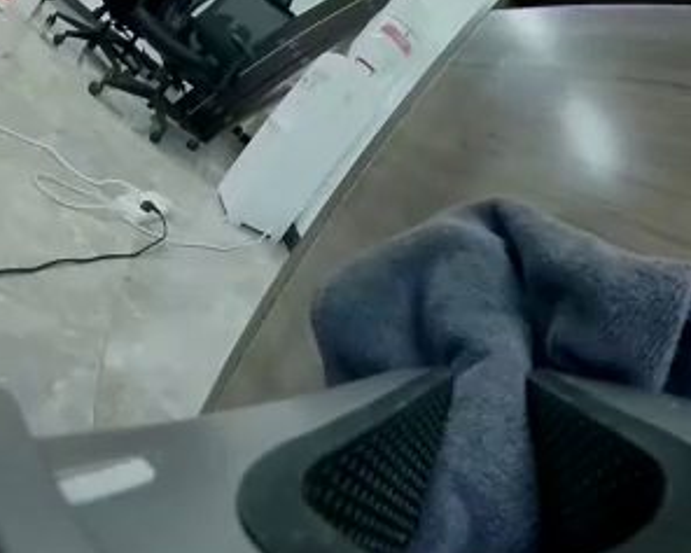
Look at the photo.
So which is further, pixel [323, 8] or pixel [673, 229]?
I think pixel [323, 8].
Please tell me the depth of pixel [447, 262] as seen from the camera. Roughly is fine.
About 11 centimetres from the camera.
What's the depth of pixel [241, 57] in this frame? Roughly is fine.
It's roughly 162 centimetres from the lens.
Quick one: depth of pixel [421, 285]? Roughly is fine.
12 centimetres or so.
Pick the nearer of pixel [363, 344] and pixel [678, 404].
Pixel [678, 404] is the nearer one.
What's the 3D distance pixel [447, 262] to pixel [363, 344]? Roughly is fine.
Roughly 4 centimetres in a straight line.
